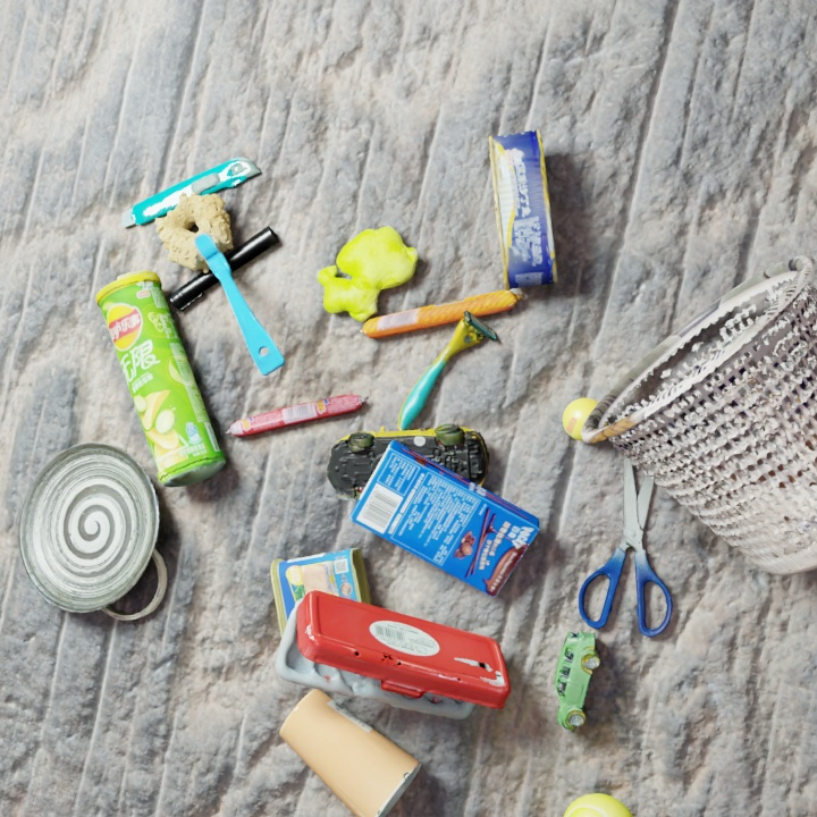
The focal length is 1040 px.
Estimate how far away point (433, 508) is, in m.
0.962
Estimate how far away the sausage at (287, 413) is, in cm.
105.6
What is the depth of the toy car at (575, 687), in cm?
94.9
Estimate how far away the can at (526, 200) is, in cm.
97.7
